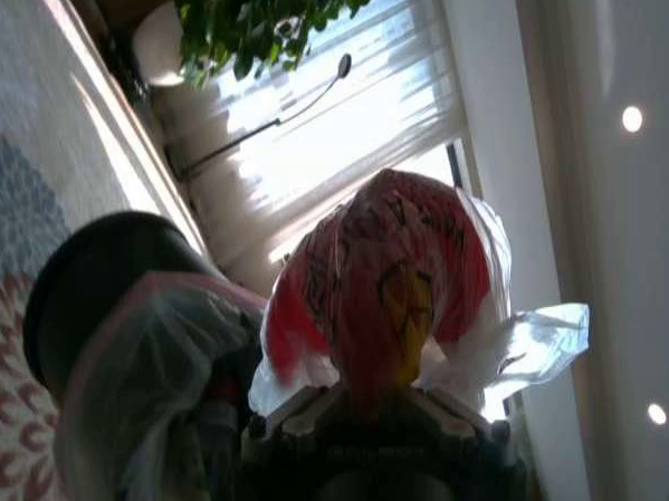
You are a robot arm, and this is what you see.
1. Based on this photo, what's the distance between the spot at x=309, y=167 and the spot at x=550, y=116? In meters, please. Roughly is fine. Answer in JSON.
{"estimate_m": 1.77}
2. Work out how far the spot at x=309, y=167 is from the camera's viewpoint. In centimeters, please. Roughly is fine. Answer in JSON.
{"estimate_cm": 301}
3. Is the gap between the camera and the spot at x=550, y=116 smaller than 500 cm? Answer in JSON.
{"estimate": true}
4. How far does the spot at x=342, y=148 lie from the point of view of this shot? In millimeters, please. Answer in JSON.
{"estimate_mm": 3056}
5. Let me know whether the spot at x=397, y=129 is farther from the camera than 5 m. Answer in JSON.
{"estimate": false}
